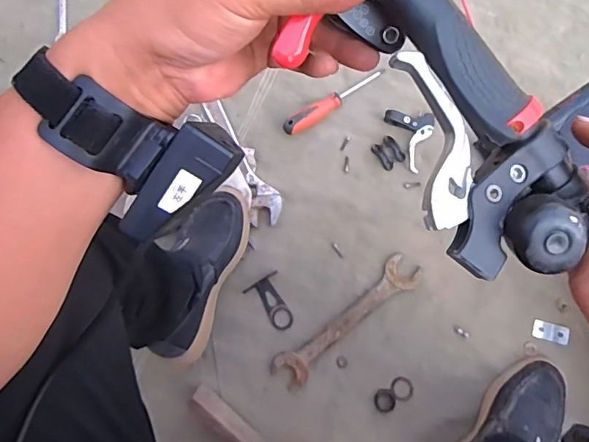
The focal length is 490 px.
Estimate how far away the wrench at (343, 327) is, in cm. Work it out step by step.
Edges: (289, 384), (420, 267)
Physical span across the view ≈ 27.6 cm
Span in pixels = sqrt((420 - 289)^2 + (384 - 267)^2) = 176 px
Depth = focal length * physical span / span in pixels = 490 * 27.6 / 176 = 76.8 cm
